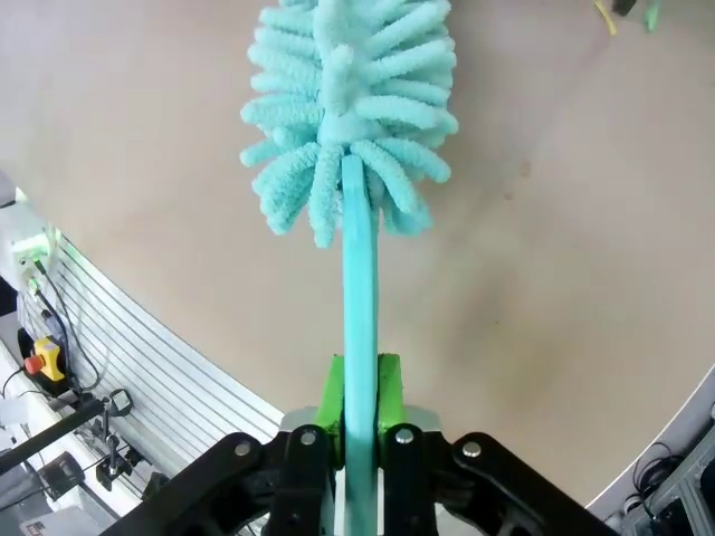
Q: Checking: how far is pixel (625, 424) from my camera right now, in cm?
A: About 26.2 cm.
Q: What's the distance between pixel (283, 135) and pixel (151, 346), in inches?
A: 24.3 in or so.
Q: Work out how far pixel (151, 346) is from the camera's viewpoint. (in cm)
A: It's roughly 61.9 cm from the lens.
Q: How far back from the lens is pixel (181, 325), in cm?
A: The depth is 38.3 cm.
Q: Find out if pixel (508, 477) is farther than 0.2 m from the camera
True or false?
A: false
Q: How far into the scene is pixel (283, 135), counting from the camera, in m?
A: The depth is 0.123 m.
